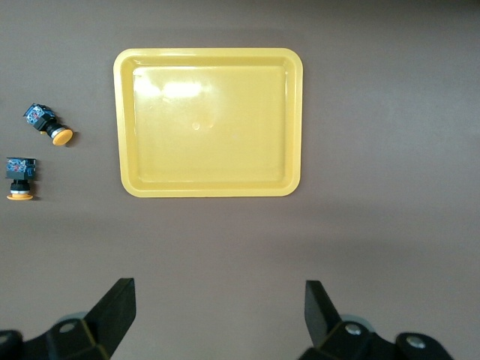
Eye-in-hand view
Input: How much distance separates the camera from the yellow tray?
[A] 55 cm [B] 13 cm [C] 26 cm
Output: [A] 55 cm
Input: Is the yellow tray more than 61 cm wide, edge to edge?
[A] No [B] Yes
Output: [A] No
